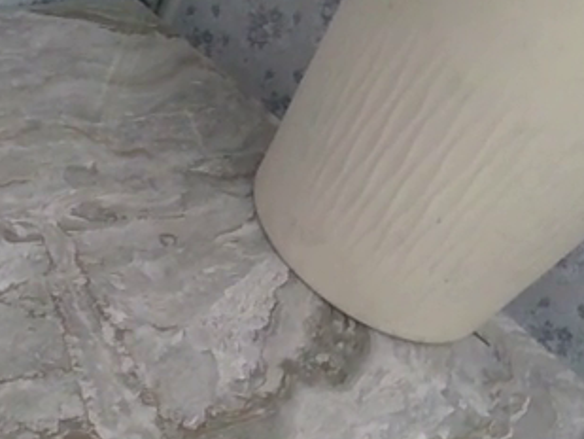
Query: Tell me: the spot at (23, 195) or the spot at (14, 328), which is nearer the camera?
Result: spot at (14, 328)
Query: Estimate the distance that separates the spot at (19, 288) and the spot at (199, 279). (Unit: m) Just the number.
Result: 0.126
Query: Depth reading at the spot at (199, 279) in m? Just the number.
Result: 0.495
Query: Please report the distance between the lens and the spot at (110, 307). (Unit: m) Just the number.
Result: 0.437
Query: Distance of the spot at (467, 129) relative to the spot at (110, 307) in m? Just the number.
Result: 0.233
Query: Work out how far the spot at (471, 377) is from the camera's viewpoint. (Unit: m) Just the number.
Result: 0.564
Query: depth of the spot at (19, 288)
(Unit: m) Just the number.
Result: 0.413
